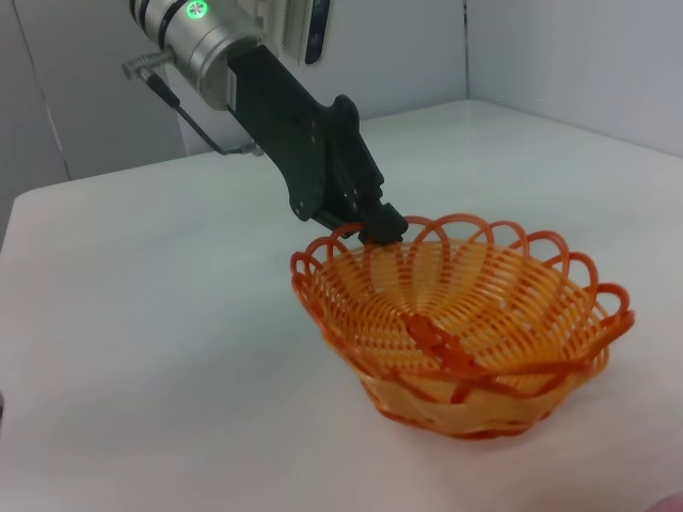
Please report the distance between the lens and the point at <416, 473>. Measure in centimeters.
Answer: 27.8 centimetres
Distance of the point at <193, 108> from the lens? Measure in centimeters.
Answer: 81.1 centimetres
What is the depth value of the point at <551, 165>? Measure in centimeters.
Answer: 61.3 centimetres
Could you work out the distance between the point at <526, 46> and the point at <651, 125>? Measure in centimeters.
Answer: 20.4 centimetres
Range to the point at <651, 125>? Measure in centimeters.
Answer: 61.1 centimetres
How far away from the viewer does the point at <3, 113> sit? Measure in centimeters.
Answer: 101.3 centimetres
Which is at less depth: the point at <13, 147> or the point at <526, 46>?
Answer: the point at <526, 46>
